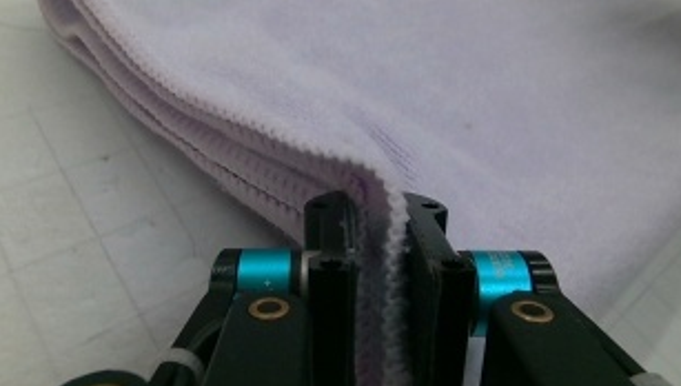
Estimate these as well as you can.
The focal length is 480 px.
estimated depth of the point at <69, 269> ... 110 millimeters
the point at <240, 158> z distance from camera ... 109 millimeters
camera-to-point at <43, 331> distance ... 101 millimeters
